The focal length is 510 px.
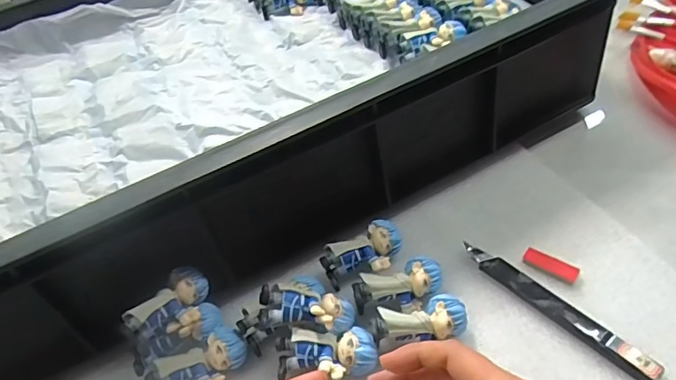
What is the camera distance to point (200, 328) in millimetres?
347

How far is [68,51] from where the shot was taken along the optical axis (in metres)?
0.575

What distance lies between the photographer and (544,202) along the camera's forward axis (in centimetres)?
40.3

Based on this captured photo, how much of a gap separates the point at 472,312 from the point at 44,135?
402mm

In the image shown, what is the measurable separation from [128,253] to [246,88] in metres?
0.182

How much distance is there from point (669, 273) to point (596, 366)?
9.2 cm

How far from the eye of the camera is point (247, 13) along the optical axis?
1.918 feet

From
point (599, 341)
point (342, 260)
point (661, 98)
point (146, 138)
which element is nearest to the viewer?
point (599, 341)

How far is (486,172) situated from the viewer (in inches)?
17.02

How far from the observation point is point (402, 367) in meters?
0.281

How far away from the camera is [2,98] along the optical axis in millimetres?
499

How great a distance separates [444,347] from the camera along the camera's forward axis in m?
0.270

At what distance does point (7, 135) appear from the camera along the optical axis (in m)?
0.475

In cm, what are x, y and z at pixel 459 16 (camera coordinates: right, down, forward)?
(10.9, -15.7, 46.4)

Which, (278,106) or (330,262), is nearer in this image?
(330,262)

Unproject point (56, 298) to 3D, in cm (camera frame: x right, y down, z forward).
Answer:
(-17.6, 6.8, 32.1)

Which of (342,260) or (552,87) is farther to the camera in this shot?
(552,87)

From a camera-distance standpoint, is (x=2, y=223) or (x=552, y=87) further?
(x=552, y=87)

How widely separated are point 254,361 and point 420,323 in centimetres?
11.5

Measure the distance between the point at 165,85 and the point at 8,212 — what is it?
161 mm

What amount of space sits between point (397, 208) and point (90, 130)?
0.922 ft

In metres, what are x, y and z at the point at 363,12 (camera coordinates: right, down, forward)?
(0.024, -0.169, 0.491)

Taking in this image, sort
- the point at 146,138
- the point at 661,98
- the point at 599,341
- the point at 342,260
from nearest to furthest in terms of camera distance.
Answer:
the point at 599,341 < the point at 342,260 < the point at 146,138 < the point at 661,98
